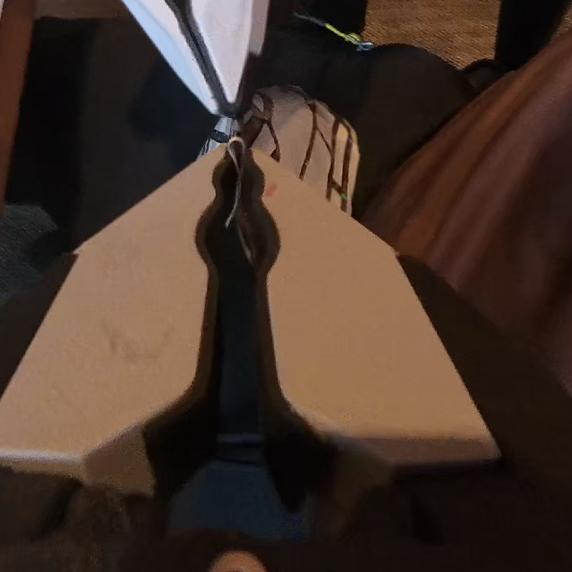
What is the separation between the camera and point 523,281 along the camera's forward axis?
176 millimetres

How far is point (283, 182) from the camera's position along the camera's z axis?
0.113 metres

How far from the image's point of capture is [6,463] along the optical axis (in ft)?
0.215

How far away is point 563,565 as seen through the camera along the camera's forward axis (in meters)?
0.063

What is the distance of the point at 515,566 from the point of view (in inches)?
2.45

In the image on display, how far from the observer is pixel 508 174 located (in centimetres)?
18.7

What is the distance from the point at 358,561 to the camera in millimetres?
57
